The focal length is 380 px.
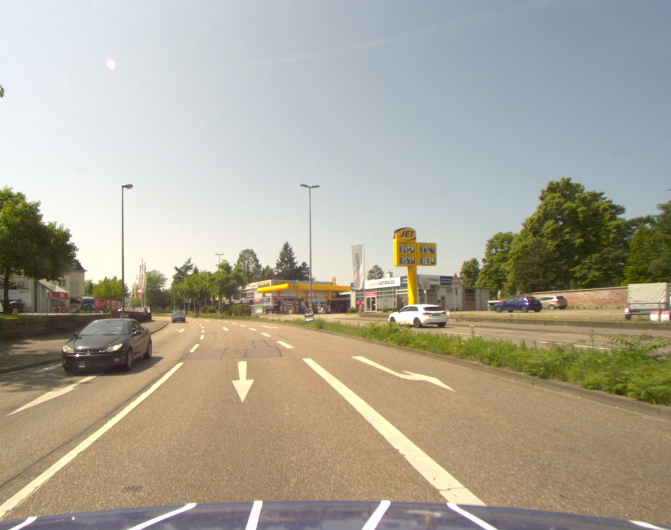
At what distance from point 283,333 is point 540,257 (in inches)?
1763

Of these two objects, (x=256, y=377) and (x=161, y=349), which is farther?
(x=161, y=349)

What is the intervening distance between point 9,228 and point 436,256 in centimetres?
3320

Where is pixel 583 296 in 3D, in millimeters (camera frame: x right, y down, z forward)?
(25721, 3838, 46820)

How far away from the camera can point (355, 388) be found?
7.60 m

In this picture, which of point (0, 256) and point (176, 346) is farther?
point (0, 256)

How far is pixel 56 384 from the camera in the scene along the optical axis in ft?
24.8

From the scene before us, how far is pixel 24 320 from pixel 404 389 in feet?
65.3

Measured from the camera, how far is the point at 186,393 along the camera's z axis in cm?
687

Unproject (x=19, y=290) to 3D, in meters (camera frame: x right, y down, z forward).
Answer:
(-34.39, 2.44, 35.05)

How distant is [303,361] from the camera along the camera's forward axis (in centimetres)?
1118

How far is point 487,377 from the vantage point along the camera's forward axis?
334 inches

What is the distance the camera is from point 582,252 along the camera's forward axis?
5984cm

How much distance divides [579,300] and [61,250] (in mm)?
50358

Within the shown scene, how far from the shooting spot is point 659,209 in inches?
1629

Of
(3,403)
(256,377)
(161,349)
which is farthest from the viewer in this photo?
(161,349)

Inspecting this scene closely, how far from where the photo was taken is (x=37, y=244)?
2116 centimetres

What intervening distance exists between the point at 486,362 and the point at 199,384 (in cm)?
635

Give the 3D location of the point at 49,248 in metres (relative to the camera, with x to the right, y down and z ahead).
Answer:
(-18.51, -1.24, 21.50)

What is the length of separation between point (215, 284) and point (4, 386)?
166 feet

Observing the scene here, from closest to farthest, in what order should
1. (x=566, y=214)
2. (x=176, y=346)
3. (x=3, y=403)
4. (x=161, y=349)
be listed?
(x=3, y=403) → (x=161, y=349) → (x=176, y=346) → (x=566, y=214)

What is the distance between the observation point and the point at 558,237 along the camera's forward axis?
60.5 meters

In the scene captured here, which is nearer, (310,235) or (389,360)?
(389,360)
